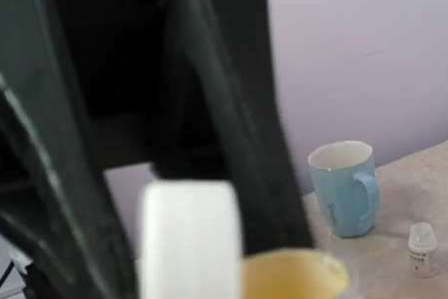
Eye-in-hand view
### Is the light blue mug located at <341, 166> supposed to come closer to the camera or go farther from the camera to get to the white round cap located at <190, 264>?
closer

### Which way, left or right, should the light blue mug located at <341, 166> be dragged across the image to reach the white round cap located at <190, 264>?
left

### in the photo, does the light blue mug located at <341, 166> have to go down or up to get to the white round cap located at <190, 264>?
down

